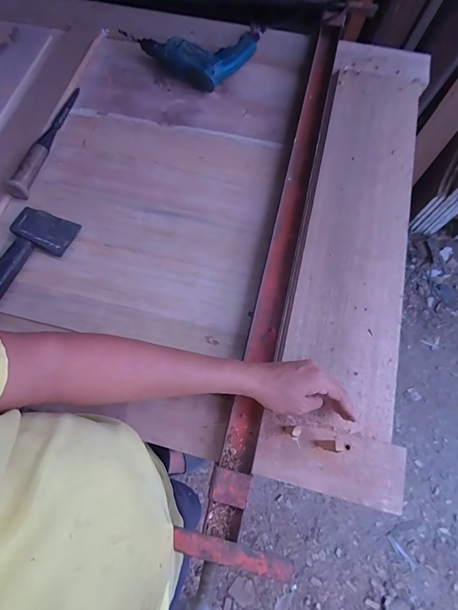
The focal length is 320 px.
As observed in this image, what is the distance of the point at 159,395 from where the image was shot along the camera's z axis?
1.342 feet

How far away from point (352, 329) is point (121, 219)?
492 mm

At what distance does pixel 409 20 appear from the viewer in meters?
0.888

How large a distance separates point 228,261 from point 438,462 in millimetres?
1291

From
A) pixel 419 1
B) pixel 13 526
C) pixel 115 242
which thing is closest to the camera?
pixel 13 526

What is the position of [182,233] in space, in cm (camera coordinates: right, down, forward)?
(-9.2, -14.4, 62.5)

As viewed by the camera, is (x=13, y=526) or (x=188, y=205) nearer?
(x=13, y=526)

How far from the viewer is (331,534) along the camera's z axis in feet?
3.959

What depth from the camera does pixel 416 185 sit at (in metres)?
1.342

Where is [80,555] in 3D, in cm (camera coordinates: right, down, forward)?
(-10.9, 18.3, 23.5)

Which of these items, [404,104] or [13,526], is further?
[404,104]

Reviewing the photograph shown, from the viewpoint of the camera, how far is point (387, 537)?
1210mm

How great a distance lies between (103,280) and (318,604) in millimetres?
1331

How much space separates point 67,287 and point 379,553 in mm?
1402

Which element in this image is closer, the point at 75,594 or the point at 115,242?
the point at 75,594

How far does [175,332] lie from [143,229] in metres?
0.223

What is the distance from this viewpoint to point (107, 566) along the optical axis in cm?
25.1

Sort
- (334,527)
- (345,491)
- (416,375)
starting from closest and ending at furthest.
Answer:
(345,491) → (334,527) → (416,375)

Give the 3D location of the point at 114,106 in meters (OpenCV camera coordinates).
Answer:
(-0.271, -0.471, 0.731)

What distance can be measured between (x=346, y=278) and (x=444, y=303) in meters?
1.216

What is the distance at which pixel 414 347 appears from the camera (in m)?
1.431

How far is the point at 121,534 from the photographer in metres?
0.282

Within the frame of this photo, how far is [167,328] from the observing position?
57.2 centimetres
